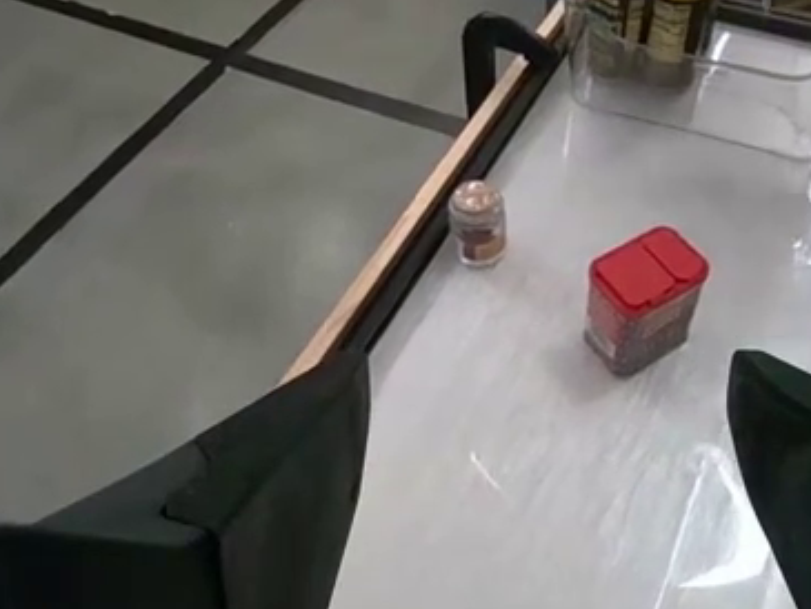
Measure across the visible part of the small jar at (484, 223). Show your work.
True size ≈ 4.1 cm
Endpoints: (449, 223), (505, 223)
Size in pixels = 505 - 449 = 56 px
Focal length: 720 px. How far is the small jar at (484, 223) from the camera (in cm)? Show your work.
Distance from the camera = focal length · true size / size in pixels = 720 · 4.1 / 56 = 52.7 cm
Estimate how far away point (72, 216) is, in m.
1.804
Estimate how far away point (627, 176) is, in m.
0.597
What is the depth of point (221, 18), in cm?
230.7
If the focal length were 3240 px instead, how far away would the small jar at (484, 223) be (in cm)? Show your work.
Distance from the camera = focal length · true size / size in pixels = 3240 · 4.1 / 56 = 237.2 cm
